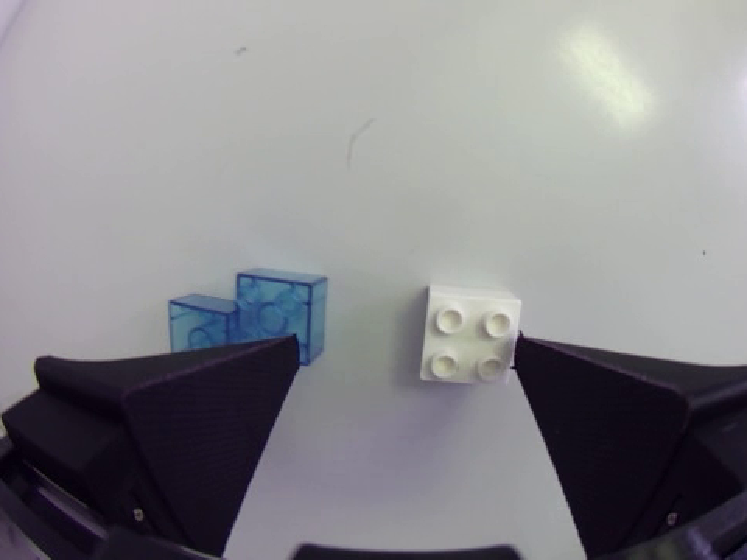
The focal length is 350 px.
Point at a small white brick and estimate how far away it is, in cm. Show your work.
Position in the image: (470, 333)
Opposite edges: (466, 381), (475, 289)
Size in pixels = √((475 - 466)² + (381 - 289)²) = 92 px
Physical size ≈ 3.4 cm
Distance = focal length × physical size / size in pixels = 350 × 3.4 / 92 = 12.9 cm
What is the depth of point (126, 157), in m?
0.14
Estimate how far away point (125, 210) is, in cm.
14.3
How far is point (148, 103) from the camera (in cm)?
13.9
